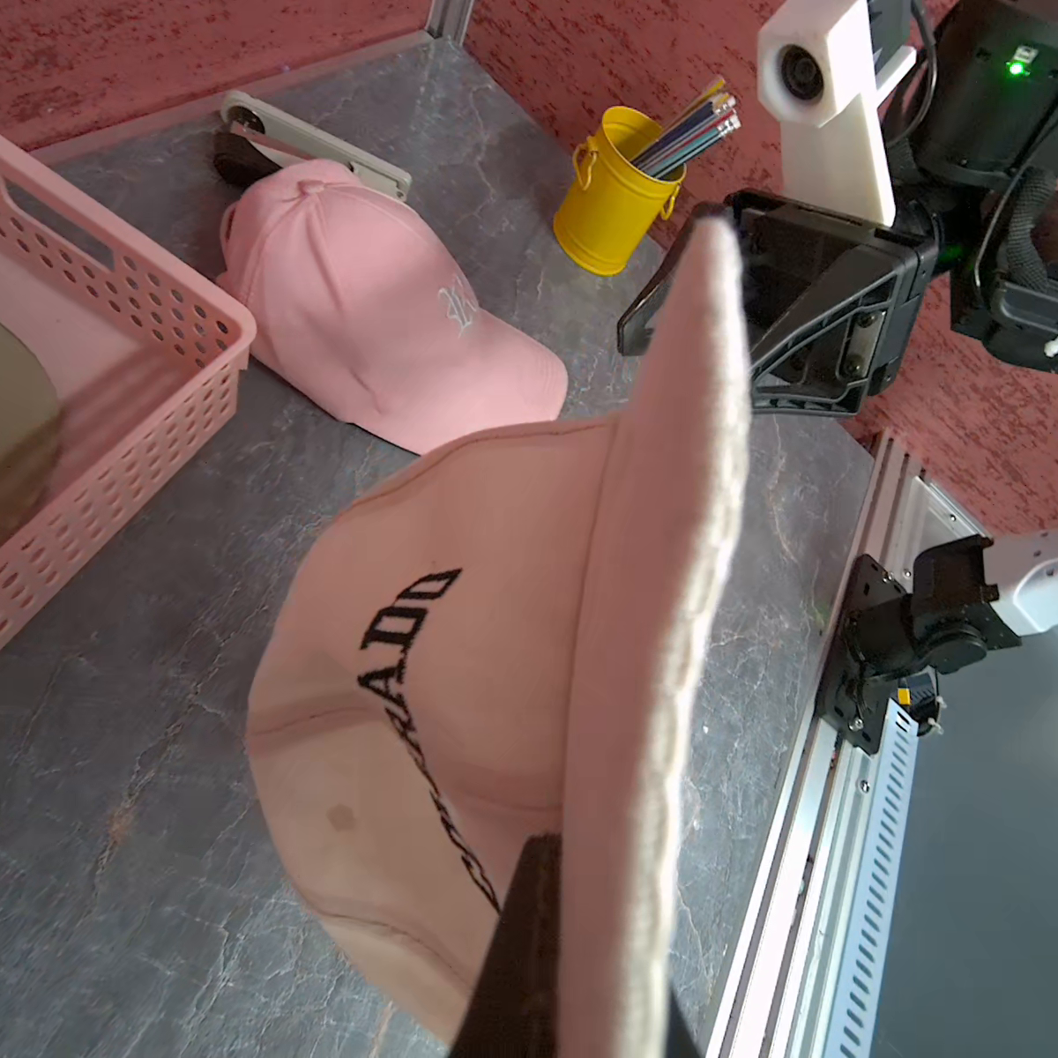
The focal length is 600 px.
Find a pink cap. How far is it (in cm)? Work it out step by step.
Location: (373, 301)
Endpoints: (309, 396), (450, 255)
Apparent span = √((450 - 309)² + (396 - 255)²) = 199 px
Physical span ≈ 13.8 cm
Depth = focal length × physical span / apparent span = 600 × 13.8 / 199 = 41.6 cm
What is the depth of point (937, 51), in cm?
25.9
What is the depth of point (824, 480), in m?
0.69
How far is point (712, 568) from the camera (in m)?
0.07
